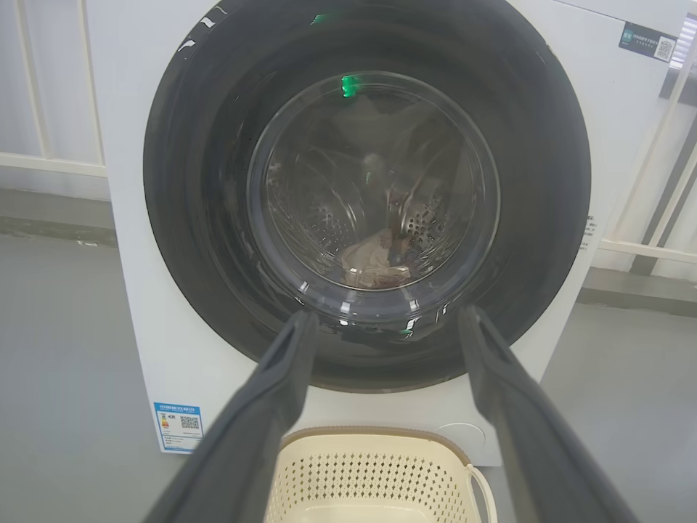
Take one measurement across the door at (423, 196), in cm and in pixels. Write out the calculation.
True span ≈ 44.6 cm
Edge pixels: (145, 196), (589, 196)
Span in pixels = 589 - 145 = 444 px
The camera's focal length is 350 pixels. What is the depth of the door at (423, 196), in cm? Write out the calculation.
Depth = focal length * true span / span in pixels = 350 * 44.6 / 444 = 35.2 cm
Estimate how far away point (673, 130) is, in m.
1.179
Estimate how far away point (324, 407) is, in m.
0.516
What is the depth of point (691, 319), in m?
1.297
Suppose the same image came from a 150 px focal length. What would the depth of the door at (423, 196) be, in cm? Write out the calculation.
Depth = focal length * true span / span in pixels = 150 * 44.6 / 444 = 15.1 cm
